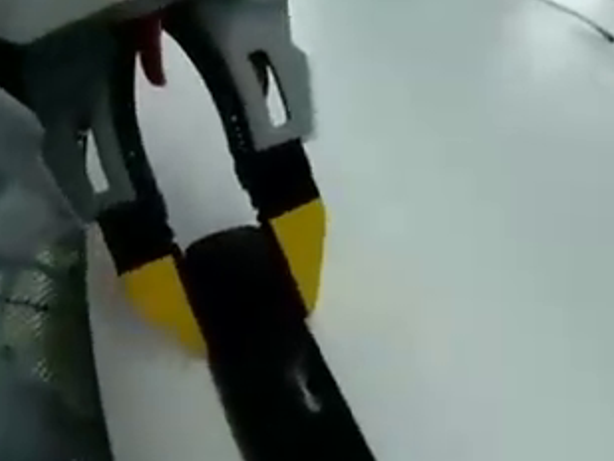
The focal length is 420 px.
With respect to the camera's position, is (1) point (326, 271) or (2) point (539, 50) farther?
(2) point (539, 50)

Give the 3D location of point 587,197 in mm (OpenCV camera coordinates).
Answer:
(169, -30, 219)

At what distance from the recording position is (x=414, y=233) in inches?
7.88

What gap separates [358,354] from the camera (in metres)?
0.161

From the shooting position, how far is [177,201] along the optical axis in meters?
0.225

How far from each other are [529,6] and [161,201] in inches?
22.72

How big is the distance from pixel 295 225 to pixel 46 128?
0.094m

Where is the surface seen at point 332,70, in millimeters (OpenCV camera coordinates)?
(17, -127, 312)

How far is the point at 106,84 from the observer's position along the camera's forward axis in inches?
4.66

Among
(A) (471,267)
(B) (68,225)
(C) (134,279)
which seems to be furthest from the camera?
(B) (68,225)

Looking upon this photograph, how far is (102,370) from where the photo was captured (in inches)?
6.40

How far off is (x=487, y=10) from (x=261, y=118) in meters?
0.450

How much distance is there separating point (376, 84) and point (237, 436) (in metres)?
0.254

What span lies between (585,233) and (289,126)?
17.3 cm

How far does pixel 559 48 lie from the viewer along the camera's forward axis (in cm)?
37.7

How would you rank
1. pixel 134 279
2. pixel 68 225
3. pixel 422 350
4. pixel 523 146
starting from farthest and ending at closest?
1. pixel 523 146
2. pixel 68 225
3. pixel 422 350
4. pixel 134 279

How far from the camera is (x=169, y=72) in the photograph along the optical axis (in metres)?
0.334

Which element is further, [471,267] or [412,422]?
[471,267]

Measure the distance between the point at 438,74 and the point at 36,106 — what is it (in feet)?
0.928

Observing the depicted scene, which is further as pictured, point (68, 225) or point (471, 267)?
point (68, 225)

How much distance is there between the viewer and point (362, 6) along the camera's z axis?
419 mm

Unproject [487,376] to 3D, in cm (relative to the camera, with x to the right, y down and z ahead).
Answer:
(7.3, 5.7, 15.0)

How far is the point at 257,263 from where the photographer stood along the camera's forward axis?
0.178 metres
